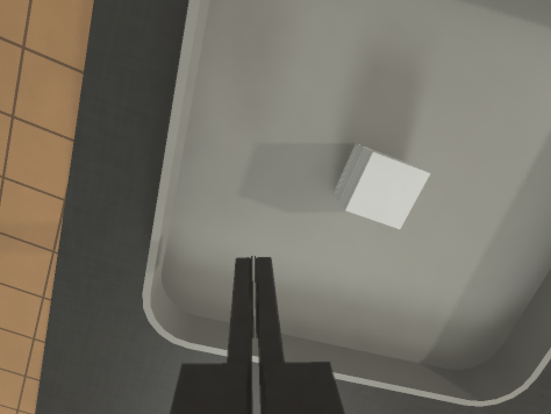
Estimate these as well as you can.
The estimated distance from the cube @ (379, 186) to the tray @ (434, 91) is 6 centimetres.
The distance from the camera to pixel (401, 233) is 20 centimetres.
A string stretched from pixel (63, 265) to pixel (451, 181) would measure 22 centimetres.
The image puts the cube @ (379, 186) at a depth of 16 centimetres.
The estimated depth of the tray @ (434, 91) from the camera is 18 centimetres.
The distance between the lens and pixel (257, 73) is 17 centimetres.
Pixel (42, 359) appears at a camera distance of 22 centimetres.
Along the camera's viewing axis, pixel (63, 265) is 20 centimetres out.
